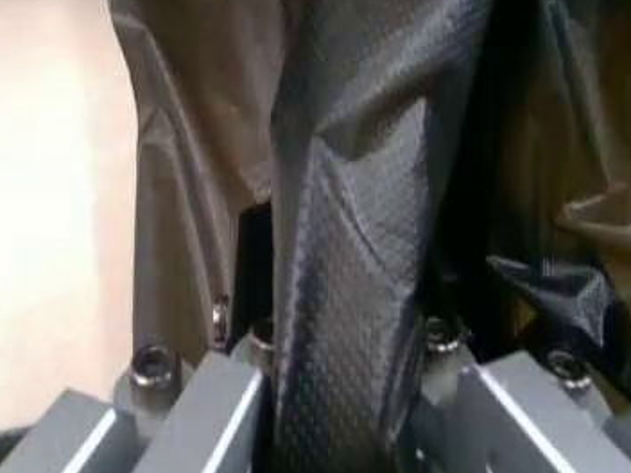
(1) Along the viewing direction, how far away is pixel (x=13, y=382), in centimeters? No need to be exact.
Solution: 45 centimeters
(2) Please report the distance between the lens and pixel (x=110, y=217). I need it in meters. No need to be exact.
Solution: 0.40 meters
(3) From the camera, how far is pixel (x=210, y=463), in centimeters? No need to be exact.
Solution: 7 centimeters
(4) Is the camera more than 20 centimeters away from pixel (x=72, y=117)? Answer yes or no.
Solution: yes
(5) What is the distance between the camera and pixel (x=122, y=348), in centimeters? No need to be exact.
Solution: 48 centimeters
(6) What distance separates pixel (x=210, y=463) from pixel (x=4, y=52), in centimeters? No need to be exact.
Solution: 30 centimeters
